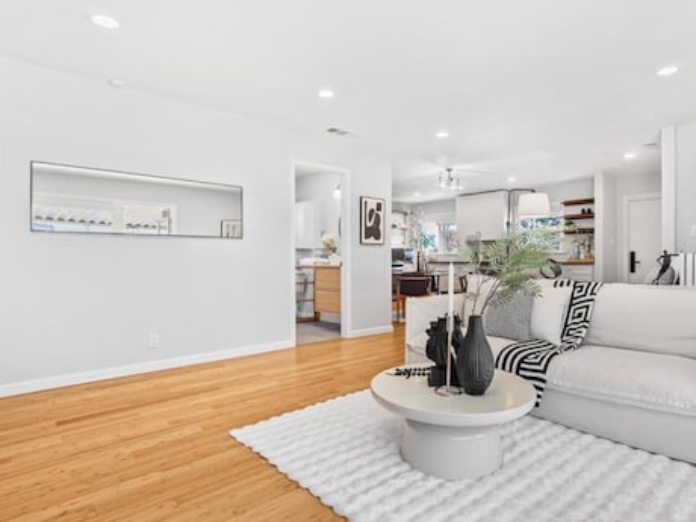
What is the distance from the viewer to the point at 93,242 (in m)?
3.77

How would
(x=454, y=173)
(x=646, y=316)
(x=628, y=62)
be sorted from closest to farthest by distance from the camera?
(x=646, y=316) → (x=628, y=62) → (x=454, y=173)

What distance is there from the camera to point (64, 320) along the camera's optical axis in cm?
364

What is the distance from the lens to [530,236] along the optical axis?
2068mm

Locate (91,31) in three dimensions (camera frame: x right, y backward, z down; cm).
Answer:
(-158, -293, -144)

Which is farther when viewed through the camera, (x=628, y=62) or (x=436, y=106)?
(x=436, y=106)

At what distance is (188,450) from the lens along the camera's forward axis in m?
2.37

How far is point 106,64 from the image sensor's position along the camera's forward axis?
3.41m

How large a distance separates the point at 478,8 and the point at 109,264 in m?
3.38

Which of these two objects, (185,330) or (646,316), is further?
(185,330)

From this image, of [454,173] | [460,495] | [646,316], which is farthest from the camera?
[454,173]

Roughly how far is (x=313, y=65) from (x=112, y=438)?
272 cm

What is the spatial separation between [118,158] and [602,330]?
3963 mm

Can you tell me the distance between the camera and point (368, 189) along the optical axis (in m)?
5.64

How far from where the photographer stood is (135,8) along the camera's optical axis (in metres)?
2.63

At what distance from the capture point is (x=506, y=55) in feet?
9.52

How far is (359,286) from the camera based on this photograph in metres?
5.55

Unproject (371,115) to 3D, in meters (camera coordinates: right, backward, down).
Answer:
(0.26, -4.30, -1.44)

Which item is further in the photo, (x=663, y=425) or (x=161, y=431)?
(x=161, y=431)

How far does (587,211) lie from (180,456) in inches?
301

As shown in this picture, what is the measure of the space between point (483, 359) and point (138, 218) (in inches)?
129

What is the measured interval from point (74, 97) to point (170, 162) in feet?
2.61

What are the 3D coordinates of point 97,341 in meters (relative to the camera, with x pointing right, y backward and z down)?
(-1.99, -3.78, 0.65)
